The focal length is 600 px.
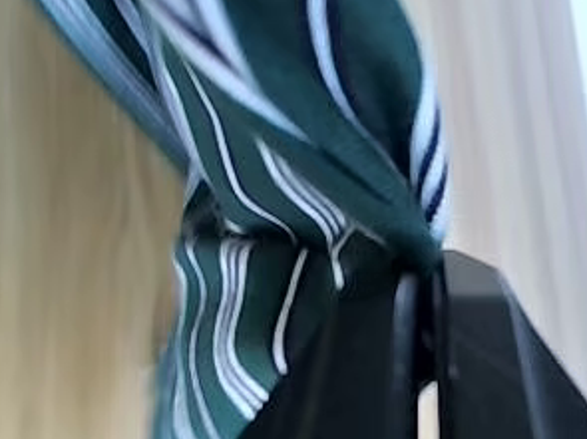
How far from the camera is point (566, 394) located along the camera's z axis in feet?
0.201

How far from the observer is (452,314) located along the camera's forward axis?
0.070m

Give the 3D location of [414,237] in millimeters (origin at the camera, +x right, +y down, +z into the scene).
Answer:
(19, 3, 91)

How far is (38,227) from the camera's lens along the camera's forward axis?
6.29 inches

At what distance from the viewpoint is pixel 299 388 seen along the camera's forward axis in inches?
2.61

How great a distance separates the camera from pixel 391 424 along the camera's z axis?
60 millimetres

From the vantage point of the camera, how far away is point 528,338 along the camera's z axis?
67 millimetres

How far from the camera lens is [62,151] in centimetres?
16.5

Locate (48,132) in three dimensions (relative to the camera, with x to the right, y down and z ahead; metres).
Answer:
(-0.062, -0.022, 0.164)

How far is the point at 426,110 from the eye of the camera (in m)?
0.095

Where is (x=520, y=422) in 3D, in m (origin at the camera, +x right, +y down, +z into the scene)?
(0.022, 0.020, 0.058)

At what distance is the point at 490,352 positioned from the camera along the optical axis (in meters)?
0.064
